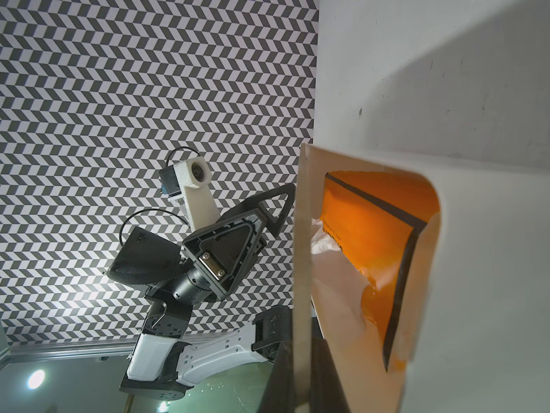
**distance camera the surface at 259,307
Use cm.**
73.7 centimetres

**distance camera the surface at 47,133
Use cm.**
57.2 centimetres

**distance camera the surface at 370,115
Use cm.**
26.9 centimetres

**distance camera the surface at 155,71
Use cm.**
56.8 centimetres

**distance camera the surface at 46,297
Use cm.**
65.3 centimetres

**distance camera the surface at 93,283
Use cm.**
66.1 centimetres

